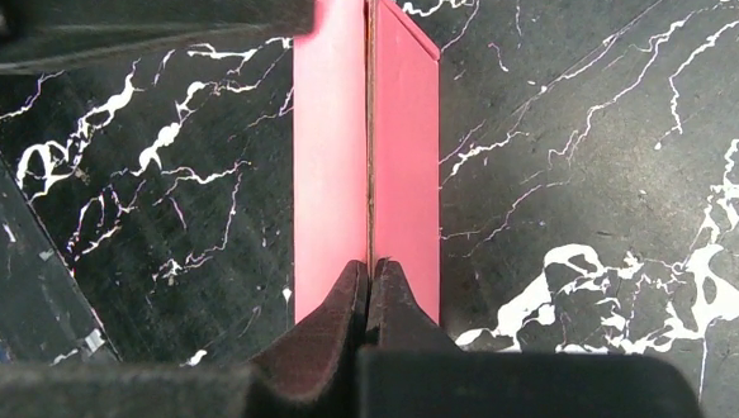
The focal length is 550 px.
**In this image, which is closer: pixel <90, 127> or pixel <493, 251>?
A. pixel <493, 251> B. pixel <90, 127>**
A.

**I'd like to know the distance between pixel <588, 276> and pixel <699, 232>.
A. 7 centimeters B. 4 centimeters**
B.

**How much distance separates the camera from pixel <588, 276>?
A. 32 centimeters B. 21 centimeters**
B.

**How far do you reckon pixel <214, 255> is from pixel <493, 251>?
A. 13 centimeters B. 7 centimeters**
A.

**Estimate how far from the lens pixel <517, 250> is.
A. 6 centimeters B. 11 centimeters C. 22 centimeters**
C.

**Pixel <214, 255> is how far from the camera?
A. 63 centimeters B. 17 centimeters C. 26 centimeters D. 41 centimeters**
C.

**Between pixel <517, 250> and pixel <616, 215>, how far is it in cm? Roughly is fine.**
4 centimeters

